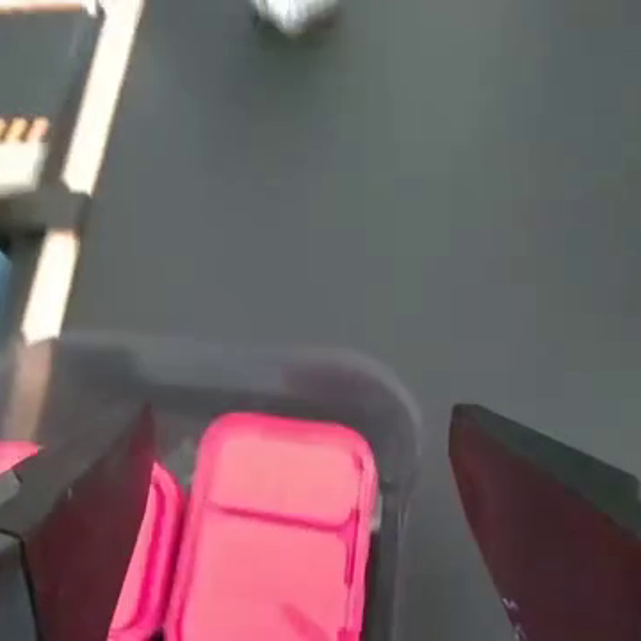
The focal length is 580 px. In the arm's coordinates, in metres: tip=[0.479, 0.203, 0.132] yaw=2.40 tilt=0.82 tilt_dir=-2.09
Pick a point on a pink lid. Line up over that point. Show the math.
Pink lid: at (283, 490)
Going straight down, the gripper lands at: (336, 467)
Error right in the picture ~ -0.013 m
Error up in the picture ~ -0.005 m
Picture right, in the arm's axes = (cos(yaw), sin(yaw)) = (cos(2.40), sin(2.40)) = (-0.737, 0.675)
Picture up, in the arm's axes = (-sin(yaw), cos(yaw)) = (-0.675, -0.737)
Move = error right * picture right + error up * picture up = -0.013 * (-0.737, 0.675) + (-0.005) * (-0.675, -0.737) = (0.013, -0.005) m
Target = tip + move = (0.479, 0.203) + (0.013, -0.005) = (0.492, 0.198) m
Distance to move = sqrt(0.013**2 + (-0.005)**2) = 0.014 m
Lined up before the move (within 0.02 m)? 0.014 < 0.02, so yes
